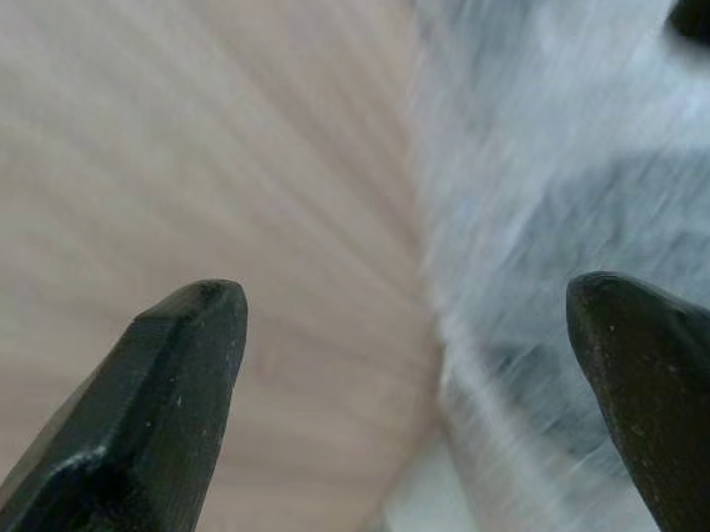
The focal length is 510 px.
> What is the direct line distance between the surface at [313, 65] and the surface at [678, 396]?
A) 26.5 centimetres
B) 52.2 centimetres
A) 26.5 centimetres
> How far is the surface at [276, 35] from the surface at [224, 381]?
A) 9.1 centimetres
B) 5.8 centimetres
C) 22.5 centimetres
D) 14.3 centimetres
C) 22.5 centimetres
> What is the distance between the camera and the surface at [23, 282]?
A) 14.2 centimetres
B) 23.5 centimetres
B) 23.5 centimetres
